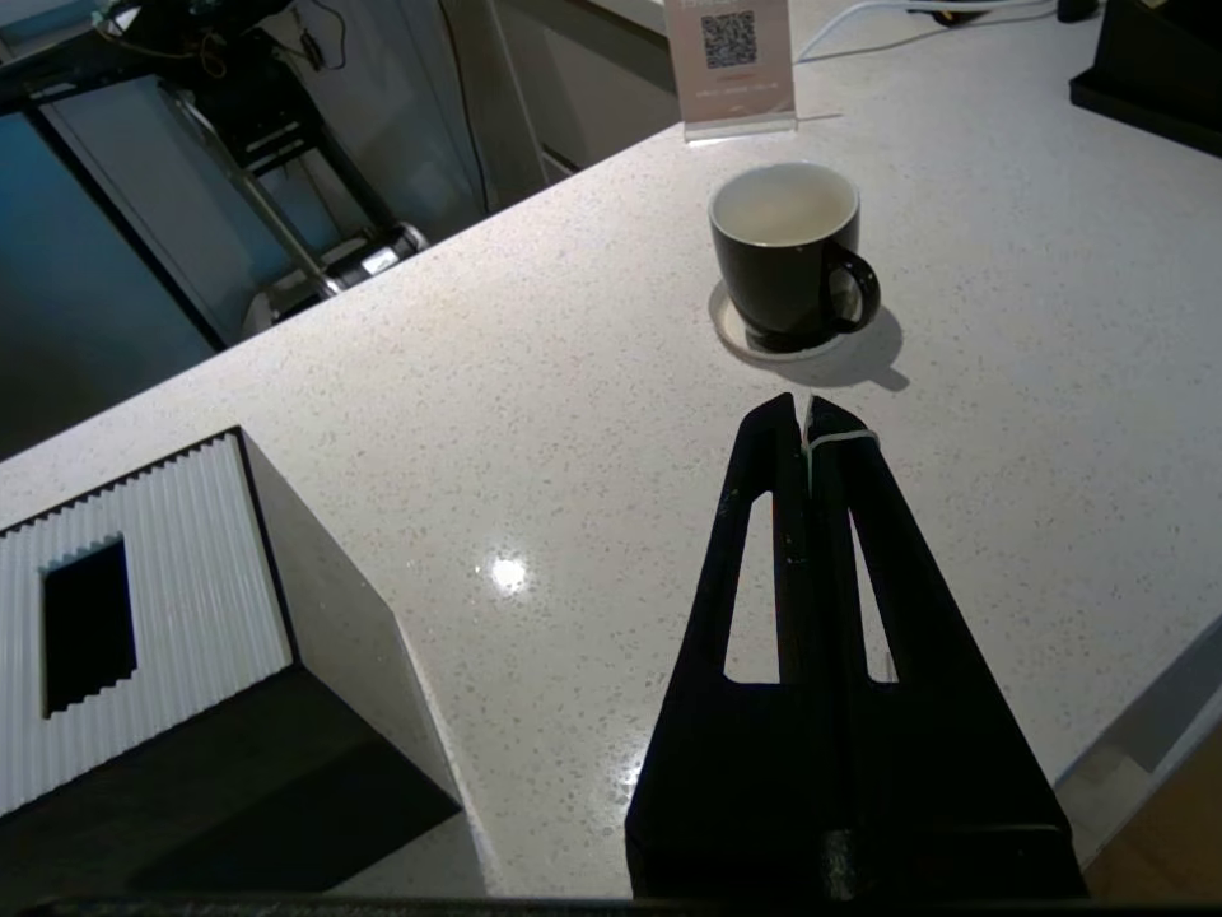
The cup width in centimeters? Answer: ~8.2 centimetres
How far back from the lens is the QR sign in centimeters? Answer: ~67.5 centimetres
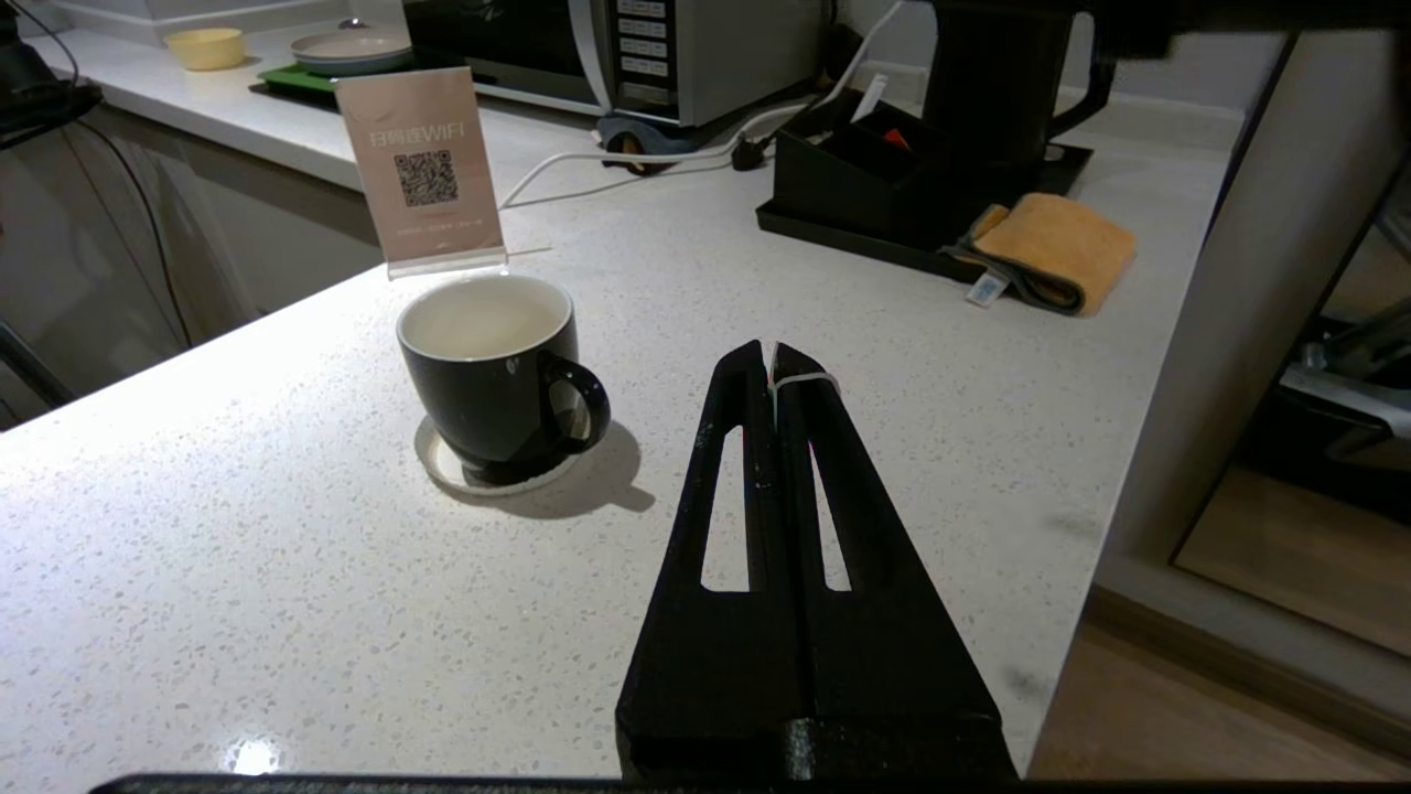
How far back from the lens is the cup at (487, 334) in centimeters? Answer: ~41.5 centimetres
